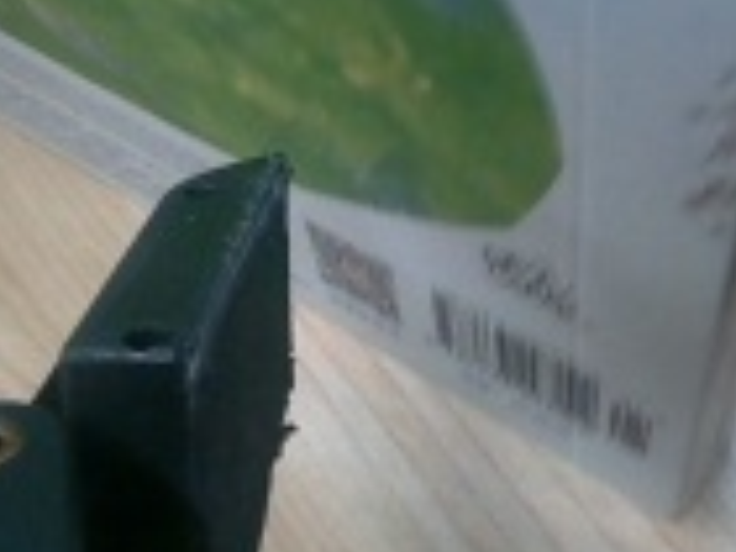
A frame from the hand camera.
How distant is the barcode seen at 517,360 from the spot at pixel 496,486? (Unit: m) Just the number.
0.019
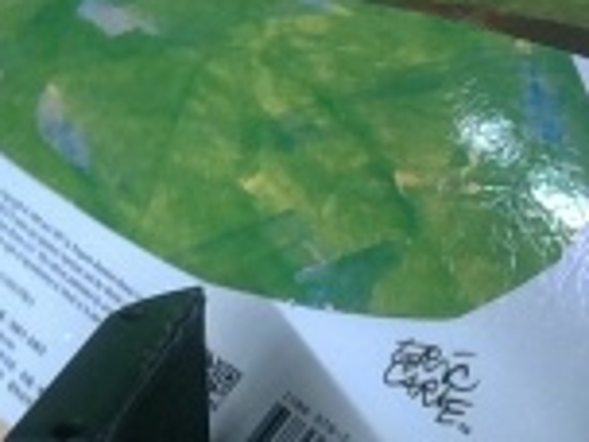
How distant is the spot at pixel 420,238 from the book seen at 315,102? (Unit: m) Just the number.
0.027
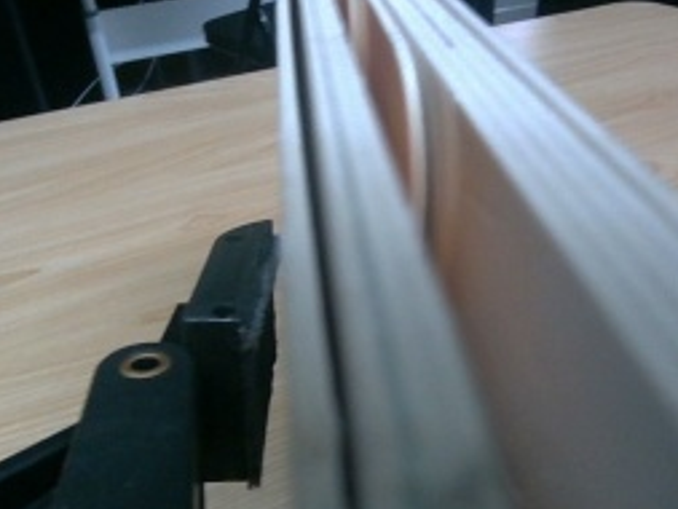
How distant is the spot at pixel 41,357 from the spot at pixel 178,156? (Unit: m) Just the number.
0.158
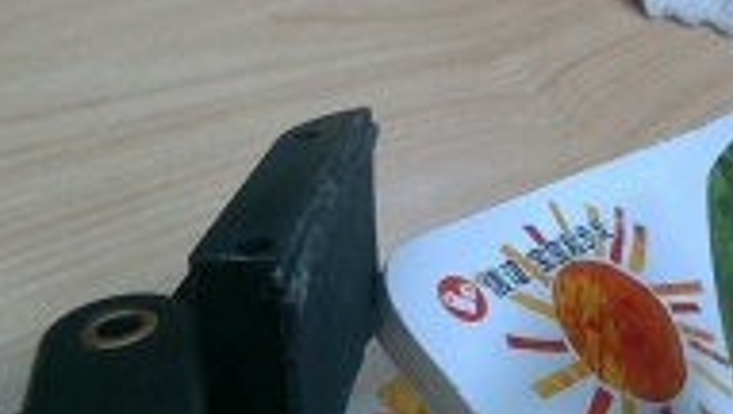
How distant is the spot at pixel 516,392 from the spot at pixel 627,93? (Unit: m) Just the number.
0.148
